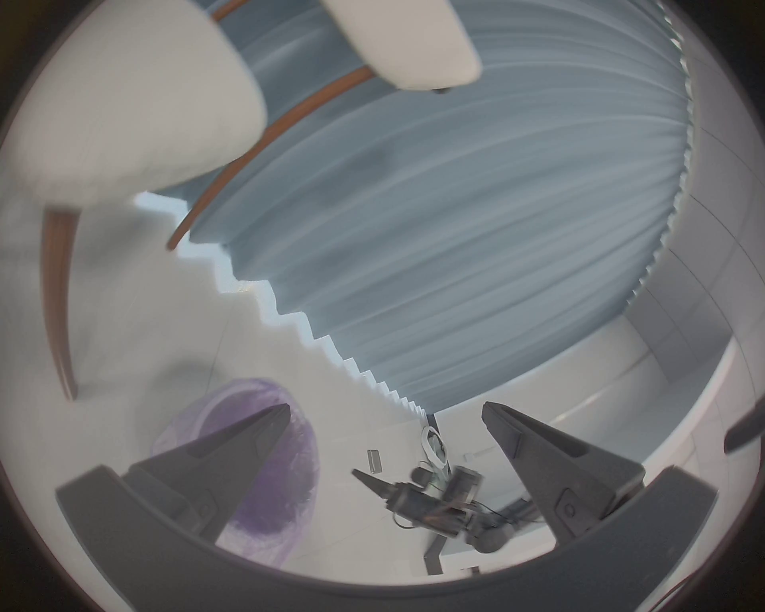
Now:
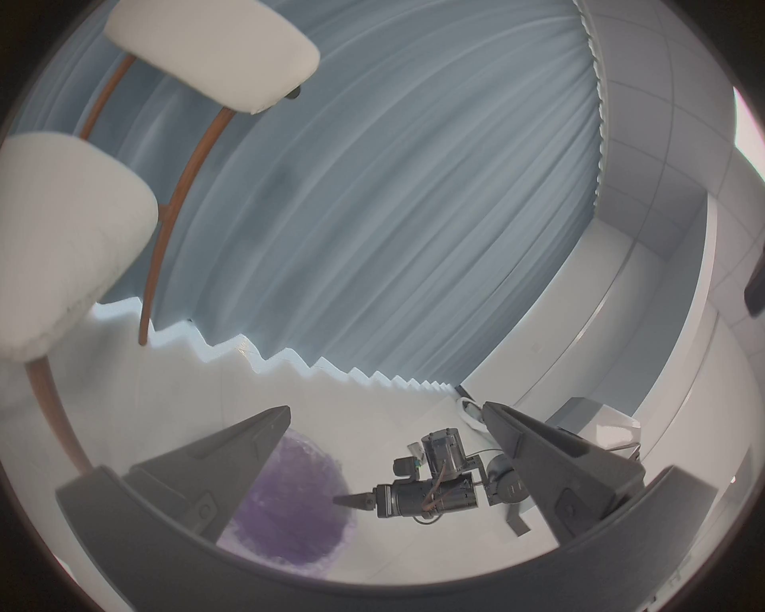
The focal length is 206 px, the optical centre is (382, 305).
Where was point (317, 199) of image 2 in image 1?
[401, 191]
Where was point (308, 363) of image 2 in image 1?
[314, 335]
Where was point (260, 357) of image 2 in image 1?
[275, 309]
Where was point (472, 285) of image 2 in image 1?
[491, 329]
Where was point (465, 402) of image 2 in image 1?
[431, 432]
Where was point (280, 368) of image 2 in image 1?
[286, 328]
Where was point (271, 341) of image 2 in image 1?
[292, 300]
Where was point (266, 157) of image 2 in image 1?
[375, 131]
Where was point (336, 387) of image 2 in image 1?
[328, 368]
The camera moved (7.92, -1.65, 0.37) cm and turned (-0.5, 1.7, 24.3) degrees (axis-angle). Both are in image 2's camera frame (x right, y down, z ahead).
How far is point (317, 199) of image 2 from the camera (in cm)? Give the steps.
Same point in image 1: (401, 191)
Lens distortion: too large to triangulate
Depth by eye ≈ 49.9 cm
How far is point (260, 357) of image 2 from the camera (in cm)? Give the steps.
Same point in image 1: (275, 309)
Lens distortion: too large to triangulate
Depth by eye ≈ 72.0 cm
